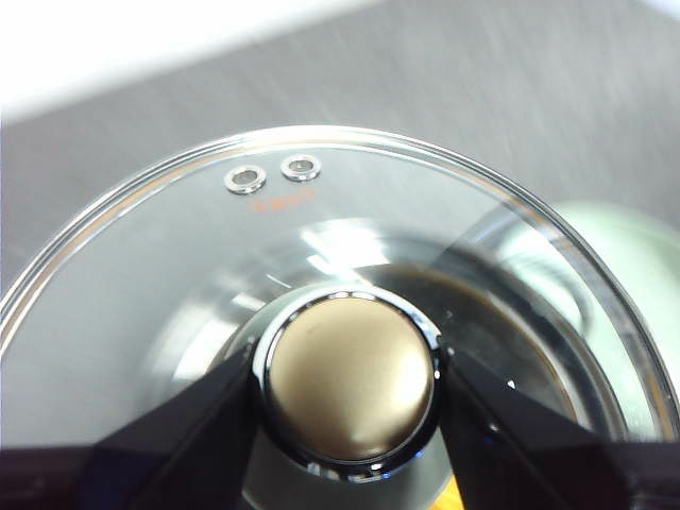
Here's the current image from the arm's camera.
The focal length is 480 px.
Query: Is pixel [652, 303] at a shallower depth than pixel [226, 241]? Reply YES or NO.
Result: NO.
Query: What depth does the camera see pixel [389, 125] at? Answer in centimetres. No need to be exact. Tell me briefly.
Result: The estimated depth of pixel [389, 125] from the camera is 59 cm.
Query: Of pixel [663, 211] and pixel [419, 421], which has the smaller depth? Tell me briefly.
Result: Of pixel [663, 211] and pixel [419, 421], the camera is closer to pixel [419, 421].
